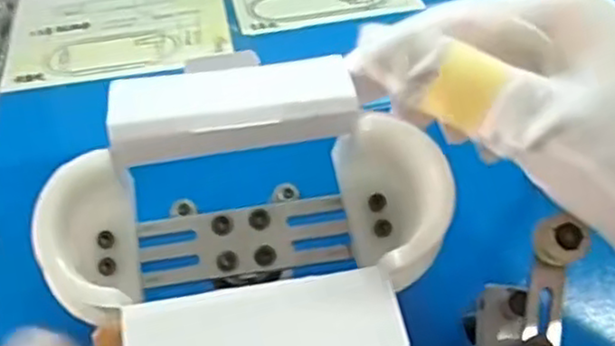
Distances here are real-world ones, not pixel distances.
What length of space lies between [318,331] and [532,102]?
0.088m

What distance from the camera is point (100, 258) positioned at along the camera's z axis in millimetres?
256

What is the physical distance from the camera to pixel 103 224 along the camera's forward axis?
0.847 ft

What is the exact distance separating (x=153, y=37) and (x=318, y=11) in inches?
3.81

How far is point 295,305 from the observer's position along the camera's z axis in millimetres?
213

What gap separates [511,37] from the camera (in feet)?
0.694

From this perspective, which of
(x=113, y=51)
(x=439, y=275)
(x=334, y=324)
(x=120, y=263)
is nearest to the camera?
(x=334, y=324)

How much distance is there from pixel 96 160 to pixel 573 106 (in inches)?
5.52

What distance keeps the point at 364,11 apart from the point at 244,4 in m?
0.071

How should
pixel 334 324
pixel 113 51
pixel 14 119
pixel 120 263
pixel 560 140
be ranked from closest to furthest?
pixel 560 140, pixel 334 324, pixel 120 263, pixel 14 119, pixel 113 51

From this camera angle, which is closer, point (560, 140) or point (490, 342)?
point (560, 140)

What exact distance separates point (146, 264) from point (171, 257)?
0.010 metres

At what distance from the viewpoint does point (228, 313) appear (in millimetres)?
211

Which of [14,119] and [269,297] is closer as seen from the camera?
[269,297]

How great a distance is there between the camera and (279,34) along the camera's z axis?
0.397m

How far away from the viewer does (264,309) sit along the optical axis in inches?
8.37

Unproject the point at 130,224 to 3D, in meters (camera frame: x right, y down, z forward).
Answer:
(-0.068, 0.020, 0.265)

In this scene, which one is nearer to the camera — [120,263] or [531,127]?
[531,127]

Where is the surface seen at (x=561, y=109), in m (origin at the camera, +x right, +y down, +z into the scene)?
(0.064, -0.016, 0.186)

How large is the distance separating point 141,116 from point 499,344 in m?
0.157

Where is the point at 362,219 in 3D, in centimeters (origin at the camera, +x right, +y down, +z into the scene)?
(2.1, 1.8, 27.2)

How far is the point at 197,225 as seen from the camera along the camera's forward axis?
0.277 m

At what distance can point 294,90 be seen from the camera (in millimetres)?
236
